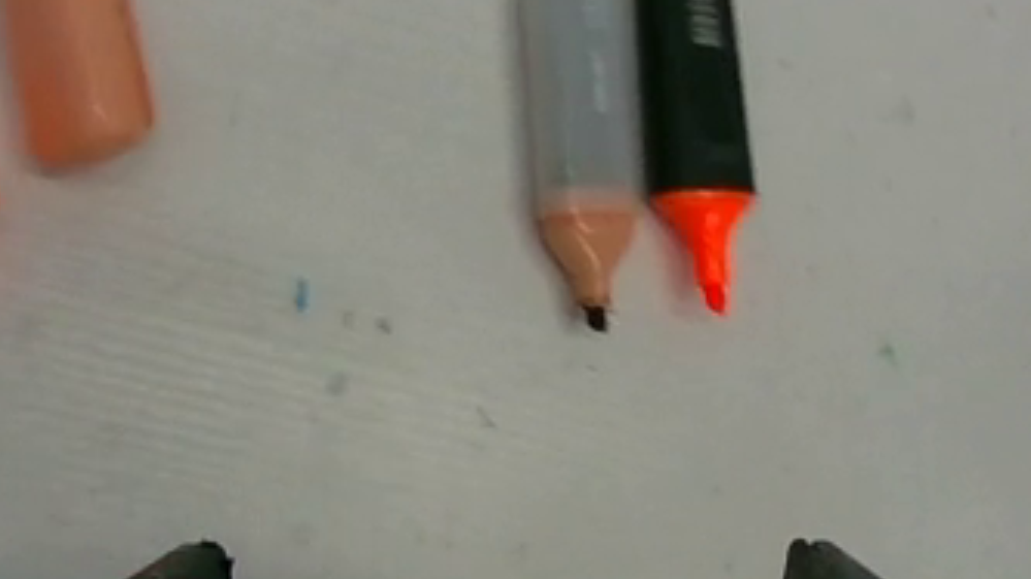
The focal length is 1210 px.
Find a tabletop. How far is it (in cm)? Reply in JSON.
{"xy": [512, 416], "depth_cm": 26.4}
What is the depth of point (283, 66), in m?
0.243
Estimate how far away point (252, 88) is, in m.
0.240
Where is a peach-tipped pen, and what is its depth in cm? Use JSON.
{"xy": [571, 75], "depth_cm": 26.2}
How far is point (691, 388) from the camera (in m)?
0.288
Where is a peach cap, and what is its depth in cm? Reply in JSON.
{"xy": [69, 82], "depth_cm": 20.6}
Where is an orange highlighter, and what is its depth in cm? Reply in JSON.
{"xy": [691, 60], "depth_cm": 27.8}
